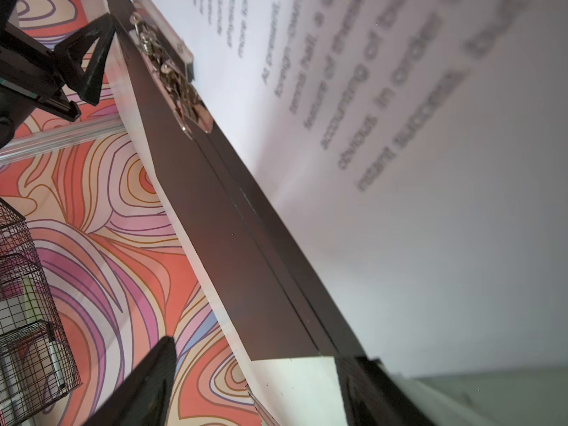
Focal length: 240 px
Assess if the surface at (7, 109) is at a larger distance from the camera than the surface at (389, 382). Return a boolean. true
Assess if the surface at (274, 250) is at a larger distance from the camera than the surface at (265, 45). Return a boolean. true
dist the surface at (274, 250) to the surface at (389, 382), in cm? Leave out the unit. 6.5
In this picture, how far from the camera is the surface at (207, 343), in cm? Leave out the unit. 53.3
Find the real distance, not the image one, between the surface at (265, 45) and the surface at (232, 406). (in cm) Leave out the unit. 63.2
